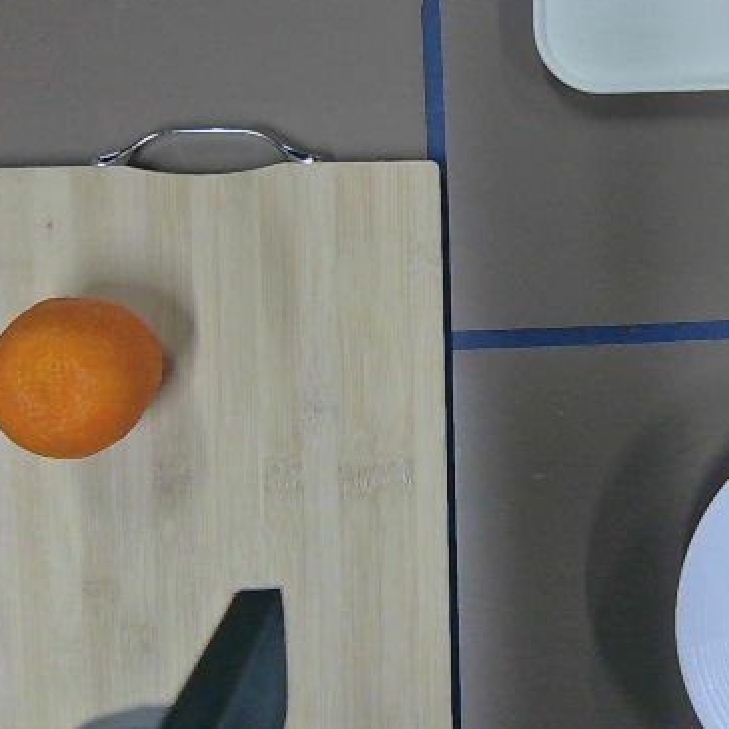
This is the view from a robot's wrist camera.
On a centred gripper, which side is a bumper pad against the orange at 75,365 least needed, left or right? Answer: right
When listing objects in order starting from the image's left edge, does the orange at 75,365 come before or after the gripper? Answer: before
